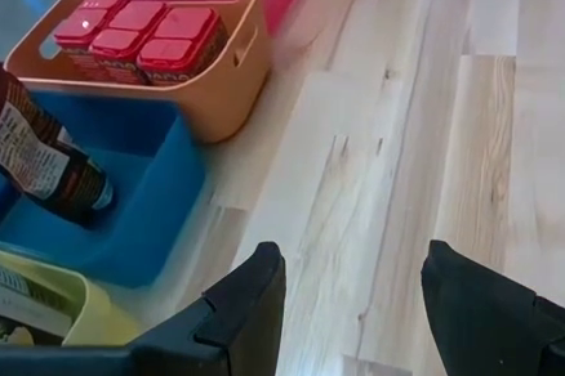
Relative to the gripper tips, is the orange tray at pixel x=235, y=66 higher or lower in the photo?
higher
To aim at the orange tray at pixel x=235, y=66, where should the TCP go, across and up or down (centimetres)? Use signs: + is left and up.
+7.2, +3.6
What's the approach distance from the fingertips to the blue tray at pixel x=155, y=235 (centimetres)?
16.0
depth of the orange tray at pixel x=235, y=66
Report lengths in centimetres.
33.0
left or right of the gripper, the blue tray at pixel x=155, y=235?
left
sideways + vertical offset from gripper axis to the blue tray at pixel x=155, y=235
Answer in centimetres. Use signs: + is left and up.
+11.8, -6.9
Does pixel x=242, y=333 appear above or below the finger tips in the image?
below
